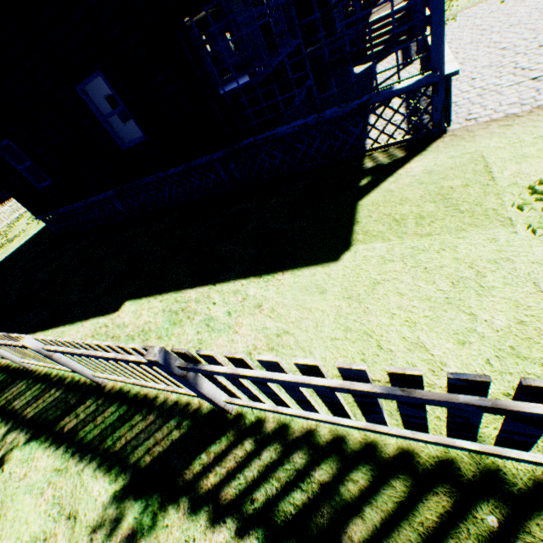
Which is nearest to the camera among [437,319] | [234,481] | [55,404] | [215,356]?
[215,356]

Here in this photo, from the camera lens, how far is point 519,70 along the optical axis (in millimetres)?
5699

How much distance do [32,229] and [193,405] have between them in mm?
18915

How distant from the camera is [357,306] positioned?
3348 millimetres

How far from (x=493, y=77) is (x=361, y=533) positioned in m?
8.46

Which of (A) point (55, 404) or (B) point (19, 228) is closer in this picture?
(A) point (55, 404)

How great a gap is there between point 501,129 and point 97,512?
780 centimetres

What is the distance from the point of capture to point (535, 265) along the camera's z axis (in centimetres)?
282

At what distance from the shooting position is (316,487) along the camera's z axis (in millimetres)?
2289

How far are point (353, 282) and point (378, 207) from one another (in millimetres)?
1626

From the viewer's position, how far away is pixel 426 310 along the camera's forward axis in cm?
296

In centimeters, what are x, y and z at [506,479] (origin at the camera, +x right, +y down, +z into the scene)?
(164, 145, 189)

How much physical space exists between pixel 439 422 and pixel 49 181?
41.2 feet

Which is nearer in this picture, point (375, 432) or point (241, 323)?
point (375, 432)

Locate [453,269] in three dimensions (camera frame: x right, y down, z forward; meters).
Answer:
(2.12, -0.02, 3.17)

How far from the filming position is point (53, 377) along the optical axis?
4922 millimetres

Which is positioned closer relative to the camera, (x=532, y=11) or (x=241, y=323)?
(x=241, y=323)

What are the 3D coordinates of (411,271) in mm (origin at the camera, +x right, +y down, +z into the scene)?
(1750, -5, 3383)

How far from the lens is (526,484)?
184 centimetres

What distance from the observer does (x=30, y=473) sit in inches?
143

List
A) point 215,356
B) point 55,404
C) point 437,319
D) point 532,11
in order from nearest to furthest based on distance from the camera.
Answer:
1. point 215,356
2. point 437,319
3. point 55,404
4. point 532,11

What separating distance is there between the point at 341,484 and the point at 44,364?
5.24m

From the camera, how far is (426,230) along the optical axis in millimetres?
3742
